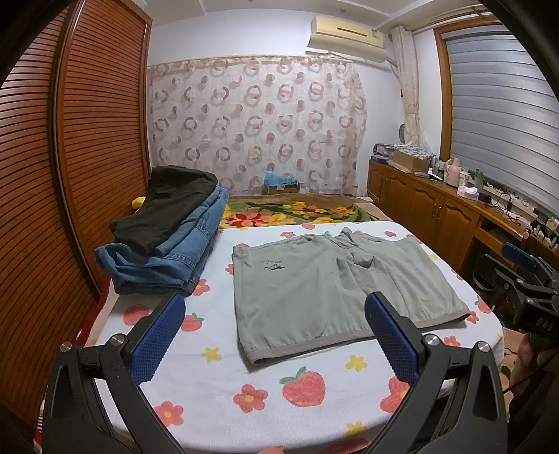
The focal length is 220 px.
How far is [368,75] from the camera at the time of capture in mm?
1691

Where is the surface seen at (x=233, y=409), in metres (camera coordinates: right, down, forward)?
(-0.041, 0.179, 0.160)

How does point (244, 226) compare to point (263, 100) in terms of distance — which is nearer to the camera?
point (244, 226)

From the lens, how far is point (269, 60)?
160.7 centimetres

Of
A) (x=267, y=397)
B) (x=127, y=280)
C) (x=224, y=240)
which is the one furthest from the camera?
(x=224, y=240)

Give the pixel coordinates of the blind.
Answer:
[503,115]

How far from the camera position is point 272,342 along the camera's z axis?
234 millimetres

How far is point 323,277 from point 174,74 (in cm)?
230.3

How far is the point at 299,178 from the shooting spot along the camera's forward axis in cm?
217.1

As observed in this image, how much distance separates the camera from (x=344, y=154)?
207.3 cm

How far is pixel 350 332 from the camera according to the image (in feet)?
0.803

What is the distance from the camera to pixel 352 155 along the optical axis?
2080 mm

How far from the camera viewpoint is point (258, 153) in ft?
6.690

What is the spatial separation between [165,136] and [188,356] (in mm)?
2226

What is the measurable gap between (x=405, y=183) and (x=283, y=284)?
1.769 metres

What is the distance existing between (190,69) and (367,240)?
2.211 meters

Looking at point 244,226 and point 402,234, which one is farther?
point 244,226

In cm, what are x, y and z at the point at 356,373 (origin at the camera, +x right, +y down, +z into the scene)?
(9.5, 16.2, 19.6)
